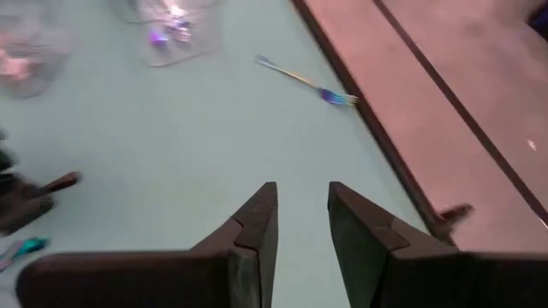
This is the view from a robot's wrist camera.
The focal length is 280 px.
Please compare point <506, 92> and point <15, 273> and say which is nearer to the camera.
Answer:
point <15, 273>
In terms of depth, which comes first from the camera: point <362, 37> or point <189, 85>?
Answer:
point <189, 85>
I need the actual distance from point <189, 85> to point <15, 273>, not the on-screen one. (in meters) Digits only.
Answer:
0.35
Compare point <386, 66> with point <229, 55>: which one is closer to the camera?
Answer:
point <229, 55>
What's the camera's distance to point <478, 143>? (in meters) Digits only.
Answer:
1.58
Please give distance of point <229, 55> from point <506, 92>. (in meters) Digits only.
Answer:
2.01
